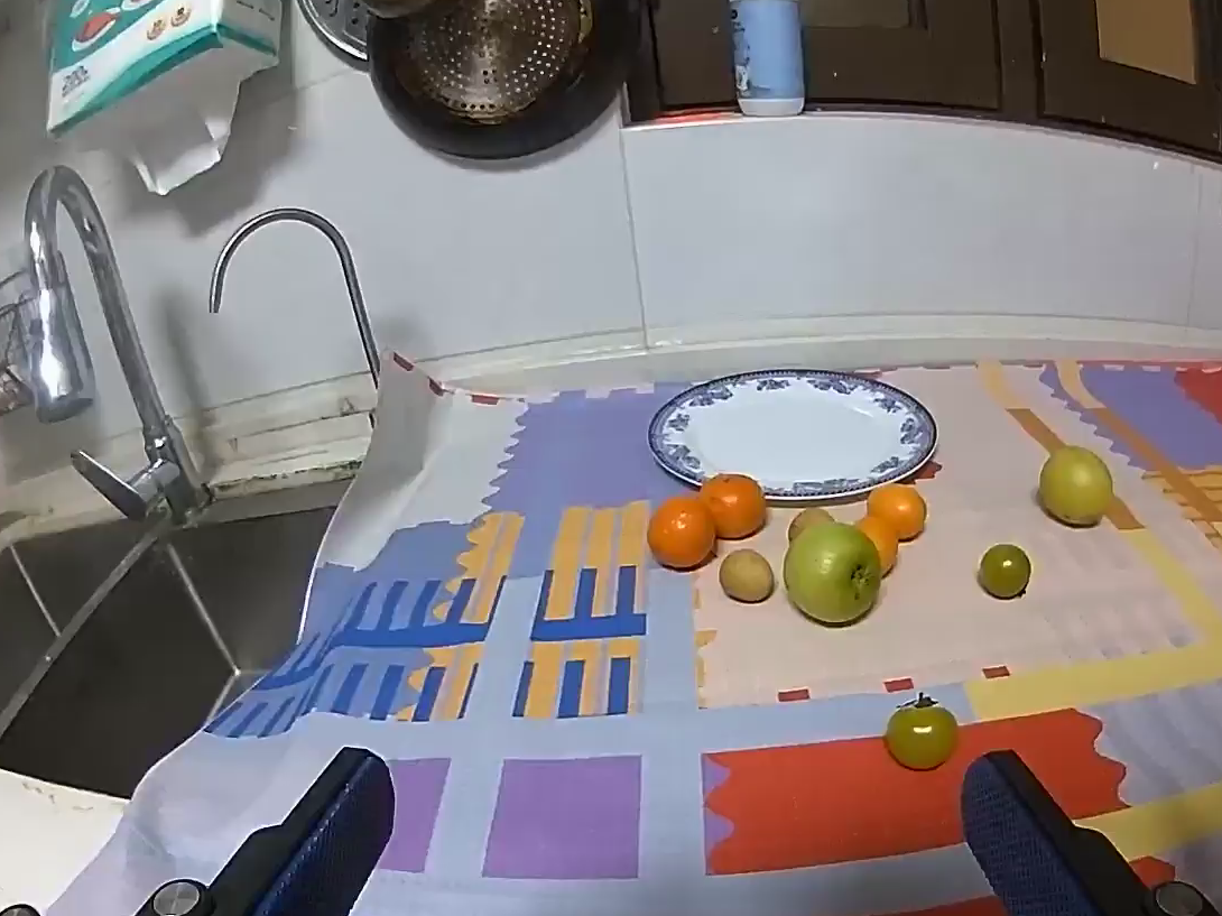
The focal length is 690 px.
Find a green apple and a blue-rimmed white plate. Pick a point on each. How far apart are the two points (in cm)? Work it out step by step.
Green apple: at (831, 563), depth ≈ 32.3 cm
Blue-rimmed white plate: at (812, 432), depth ≈ 52.3 cm
Difference across the image ≈ 10.5 cm
Depth difference = 52.3 − 32.3 = 20.0 cm
Straight-line distance = √(difference across the image² + depth difference²) = √(10.5² + 20.0²) = 22.6 cm
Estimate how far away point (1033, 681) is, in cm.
29.4
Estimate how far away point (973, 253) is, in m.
0.548
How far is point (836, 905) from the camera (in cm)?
21.9
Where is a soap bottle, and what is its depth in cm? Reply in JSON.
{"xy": [769, 37], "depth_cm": 44.7}
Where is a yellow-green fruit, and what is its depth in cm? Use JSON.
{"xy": [1074, 478], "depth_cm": 37.5}
